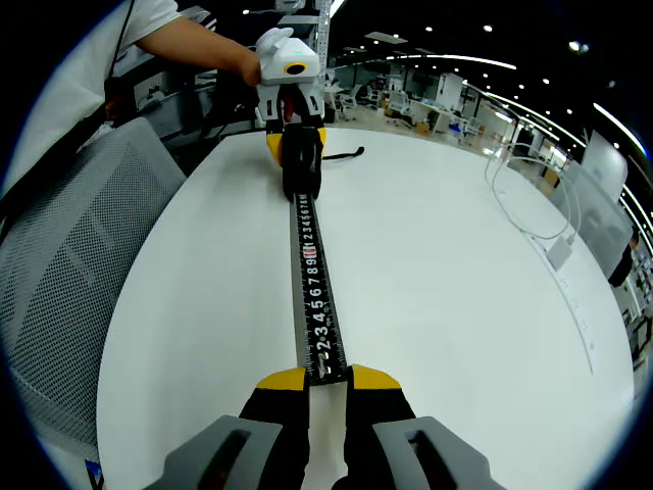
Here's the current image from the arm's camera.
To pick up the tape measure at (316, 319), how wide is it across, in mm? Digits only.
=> 27
